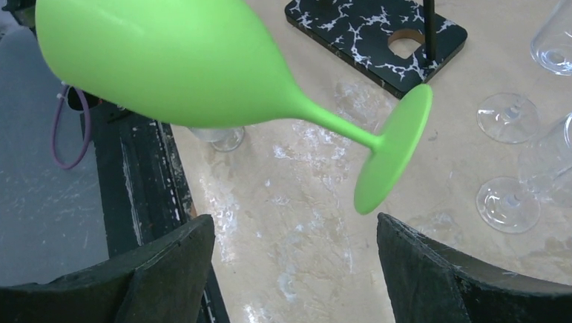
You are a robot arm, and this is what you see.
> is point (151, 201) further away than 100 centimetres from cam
no
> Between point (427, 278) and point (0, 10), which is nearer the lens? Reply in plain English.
For point (0, 10) versus point (427, 278), closer to the camera is point (427, 278).
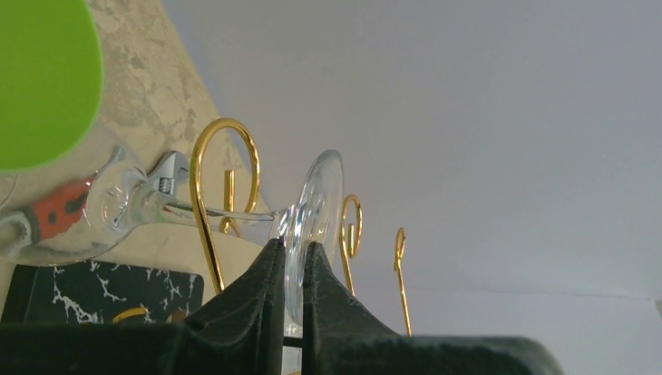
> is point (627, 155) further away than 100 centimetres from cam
no
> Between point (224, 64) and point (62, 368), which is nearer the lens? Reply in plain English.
For point (62, 368) versus point (224, 64), closer to the camera is point (62, 368).
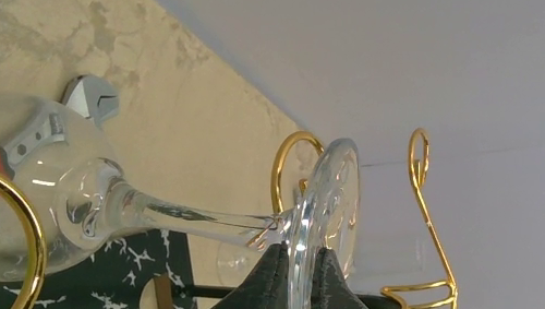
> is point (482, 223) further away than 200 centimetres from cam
no
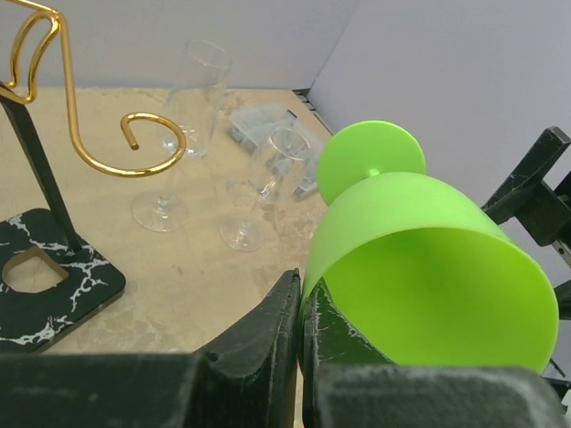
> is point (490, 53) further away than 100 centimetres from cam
no
